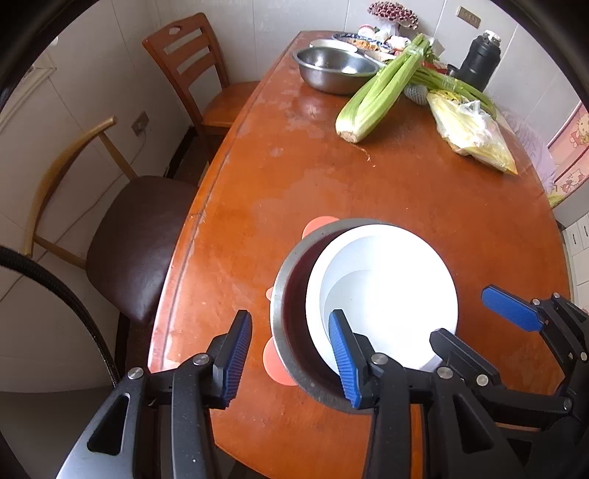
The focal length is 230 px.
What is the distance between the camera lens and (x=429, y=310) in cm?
13.8

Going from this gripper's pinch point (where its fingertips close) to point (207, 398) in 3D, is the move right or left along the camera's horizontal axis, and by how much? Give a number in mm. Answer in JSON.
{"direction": "left", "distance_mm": 29}

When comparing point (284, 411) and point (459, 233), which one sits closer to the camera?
point (284, 411)

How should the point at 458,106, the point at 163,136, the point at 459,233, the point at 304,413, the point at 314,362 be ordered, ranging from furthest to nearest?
the point at 163,136 > the point at 458,106 > the point at 459,233 > the point at 304,413 > the point at 314,362

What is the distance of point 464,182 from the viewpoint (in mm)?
278

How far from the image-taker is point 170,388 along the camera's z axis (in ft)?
0.208

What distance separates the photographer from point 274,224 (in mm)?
241

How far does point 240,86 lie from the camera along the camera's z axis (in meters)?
0.867

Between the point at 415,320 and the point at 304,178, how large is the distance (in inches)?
7.88

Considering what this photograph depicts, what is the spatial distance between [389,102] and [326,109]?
114mm

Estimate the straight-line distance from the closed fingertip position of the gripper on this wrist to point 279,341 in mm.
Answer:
18

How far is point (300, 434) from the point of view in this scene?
0.550ft

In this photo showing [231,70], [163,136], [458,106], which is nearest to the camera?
[458,106]

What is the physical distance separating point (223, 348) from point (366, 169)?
0.273m

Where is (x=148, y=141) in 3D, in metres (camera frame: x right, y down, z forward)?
(-0.692, -0.559, 0.824)

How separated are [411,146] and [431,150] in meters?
0.043

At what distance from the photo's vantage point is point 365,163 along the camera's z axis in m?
0.276

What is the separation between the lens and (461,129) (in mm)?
262

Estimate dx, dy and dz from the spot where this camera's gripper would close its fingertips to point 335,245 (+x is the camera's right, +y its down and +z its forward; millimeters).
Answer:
(27, -43, 10)

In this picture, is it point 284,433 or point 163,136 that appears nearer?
point 284,433

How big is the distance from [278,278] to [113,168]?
908 millimetres

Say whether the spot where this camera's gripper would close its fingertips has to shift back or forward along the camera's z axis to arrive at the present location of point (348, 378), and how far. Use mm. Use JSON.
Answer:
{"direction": "back", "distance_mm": 54}

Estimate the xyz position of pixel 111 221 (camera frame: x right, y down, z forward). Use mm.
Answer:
(-611, -121, 576)

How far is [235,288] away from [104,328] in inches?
36.67

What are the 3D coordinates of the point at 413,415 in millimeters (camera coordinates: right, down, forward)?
(129, 168, 171)

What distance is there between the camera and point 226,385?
68mm
